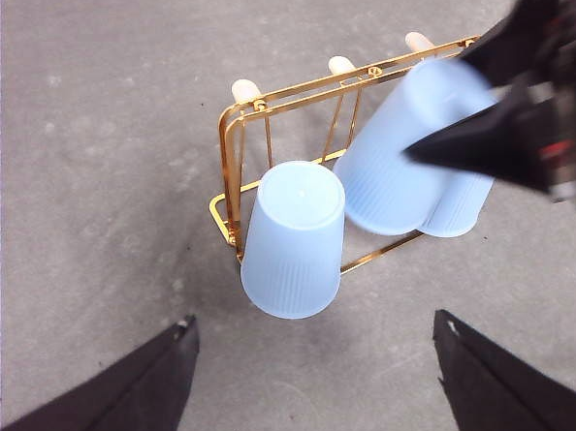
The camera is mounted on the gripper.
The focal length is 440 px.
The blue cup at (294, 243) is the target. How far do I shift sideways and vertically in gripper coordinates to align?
Left 0.6 inches / down 1.6 inches.
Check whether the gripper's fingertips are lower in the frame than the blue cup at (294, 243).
Yes.
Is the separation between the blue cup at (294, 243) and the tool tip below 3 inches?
No.
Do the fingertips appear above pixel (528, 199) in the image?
No.
